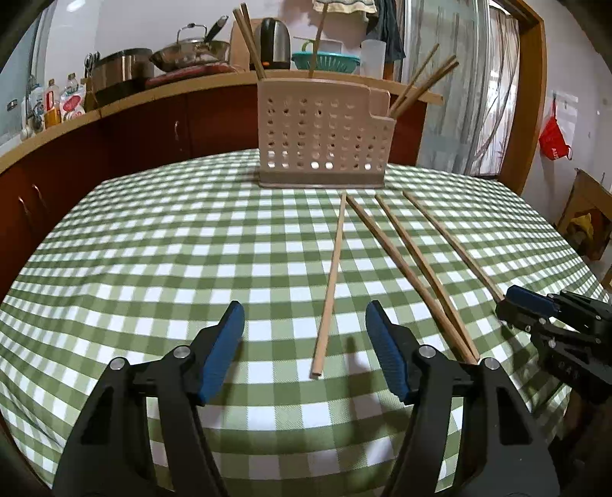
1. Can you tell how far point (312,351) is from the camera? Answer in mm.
134mm
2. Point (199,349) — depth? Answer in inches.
3.1in
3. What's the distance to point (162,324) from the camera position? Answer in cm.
13.8cm
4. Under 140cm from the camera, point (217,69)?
yes
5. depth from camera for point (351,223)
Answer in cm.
25.1cm
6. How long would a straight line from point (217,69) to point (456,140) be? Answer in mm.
1617mm
